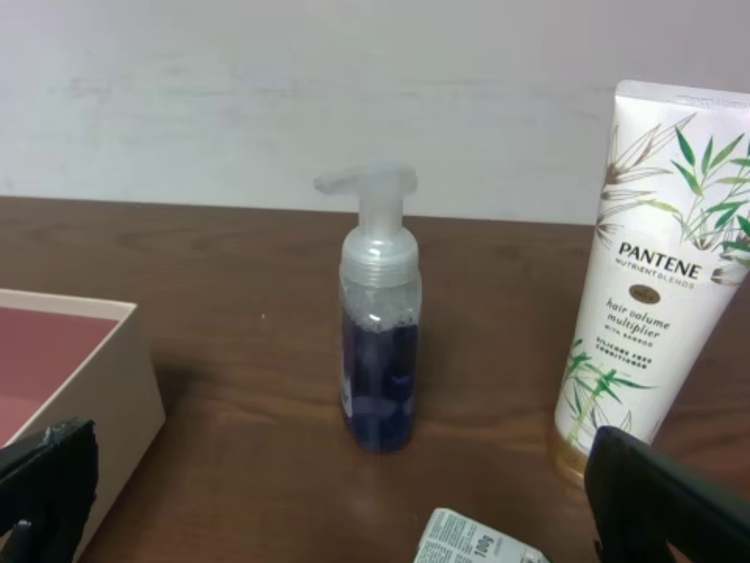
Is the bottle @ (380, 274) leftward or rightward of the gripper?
I'm going with right.
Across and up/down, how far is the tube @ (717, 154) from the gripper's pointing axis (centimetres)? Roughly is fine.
To center the tube @ (717, 154) on the tool axis, the gripper moves 14 centimetres to the right and 4 centimetres up.
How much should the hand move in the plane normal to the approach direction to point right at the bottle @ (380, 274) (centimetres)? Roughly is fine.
Shift 2 centimetres to the right and 4 centimetres down.
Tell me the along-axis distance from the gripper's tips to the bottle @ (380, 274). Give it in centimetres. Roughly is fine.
Close to 17 centimetres.
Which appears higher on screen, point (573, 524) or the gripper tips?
The gripper tips are higher in the image.
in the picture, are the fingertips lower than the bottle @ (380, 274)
Yes.
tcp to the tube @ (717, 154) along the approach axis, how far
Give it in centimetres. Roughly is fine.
Looks like 12 centimetres.
